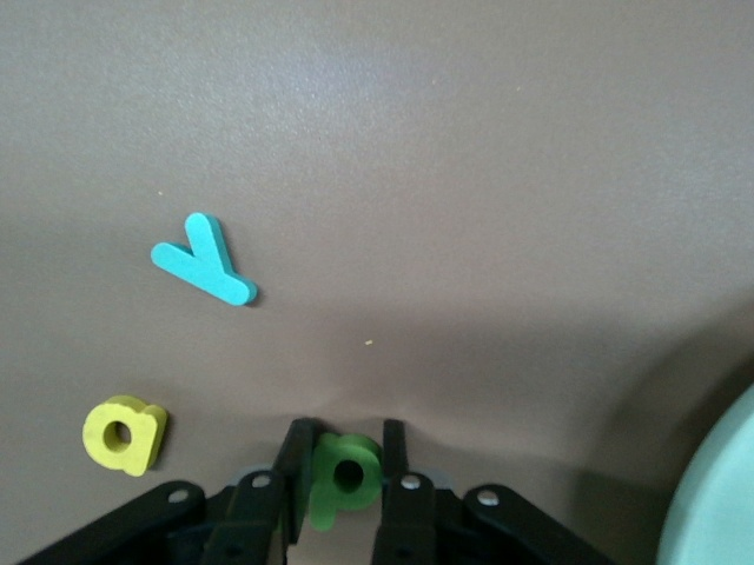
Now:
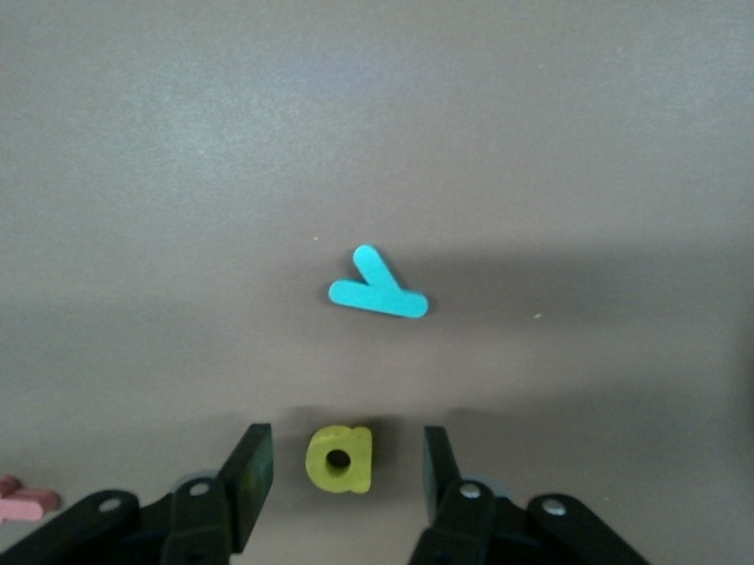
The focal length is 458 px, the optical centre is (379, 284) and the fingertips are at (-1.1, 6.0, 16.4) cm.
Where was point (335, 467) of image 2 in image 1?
[115, 441]
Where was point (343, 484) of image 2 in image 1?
[117, 461]
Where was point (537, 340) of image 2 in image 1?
[361, 367]
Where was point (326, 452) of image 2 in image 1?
[108, 421]
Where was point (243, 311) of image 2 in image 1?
[61, 246]
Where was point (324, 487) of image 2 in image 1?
[97, 459]
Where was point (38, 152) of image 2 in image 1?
out of view
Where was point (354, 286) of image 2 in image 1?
[178, 253]
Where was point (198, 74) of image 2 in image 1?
out of view
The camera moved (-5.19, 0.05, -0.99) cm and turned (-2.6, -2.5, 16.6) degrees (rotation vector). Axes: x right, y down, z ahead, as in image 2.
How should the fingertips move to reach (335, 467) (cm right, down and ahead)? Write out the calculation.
Match in image 1: (115, 441)
Lens distortion: small
Without the rotation = (115, 441) rotated by (2.6, 2.5, -16.6) degrees = (195, 478)
Parallax in x = 195 - 335 = -140 px
Pixels from centre = 195 - 379 = -184 px
Depth = (focal length * move right - pixels from centre * move ahead) / parallax = (458 * (-5.19) - (-184) * (-0.99)) / (-140) = (-2377.02 - 182.16) / (-140) = -2559.18 / (-140) = 18.3 cm
Right of the camera = (x - centre x) * depth / focal length = (335 - 379) * 18.3 / 458 = -1.8 cm
Down from the camera = (y - centre y) * depth / focal length = (467 - 284) * 18.3 / 458 = 7.3 cm
Offset = (right, down, depth) - fingertips = (-1.8, 7.3, 18.3) - (-1.1, 6.0, 16.4) = (-0.7, 1.3, 1.9) cm
Would closing now pinch that exact spot? no
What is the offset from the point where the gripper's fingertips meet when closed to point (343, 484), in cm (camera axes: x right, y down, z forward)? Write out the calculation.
Match in image 1: (117, 461)
Lens distortion: small
Without the rotation = (117, 461) rotated by (2.6, 2.5, -16.6) degrees = (203, 496)
Parallax in x = 203 - 343 = -140 px
Pixels from centre = 203 - 379 = -176 px
Depth = (focal length * move right - pixels from centre * move ahead) / parallax = (458 * (-5.19) - (-176) * (-0.99)) / (-140) = (-2377.02 - 174.24) / (-140) = -2551.26 / (-140) = 18.2 cm
Right of the camera = (x - centre x) * depth / focal length = (343 - 379) * 18.2 / 458 = -1.4 cm
Down from the camera = (y - centre y) * depth / focal length = (484 - 284) * 18.2 / 458 = 7.9 cm
Offset = (right, down, depth) - fingertips = (-1.4, 7.9, 18.2) - (-1.1, 6.0, 16.4) = (-0.3, 1.9, 1.8) cm
Would closing now pinch that exact spot? no
